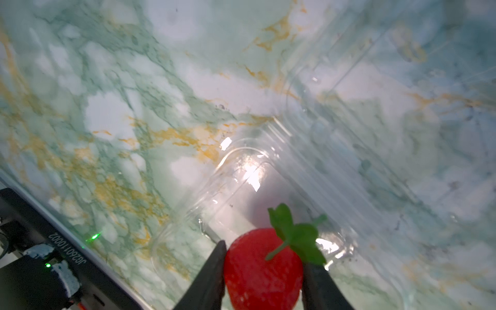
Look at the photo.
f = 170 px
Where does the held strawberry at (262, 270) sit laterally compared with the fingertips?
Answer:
0.2 centimeters to the right
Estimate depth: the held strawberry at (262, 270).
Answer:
7.4 centimeters
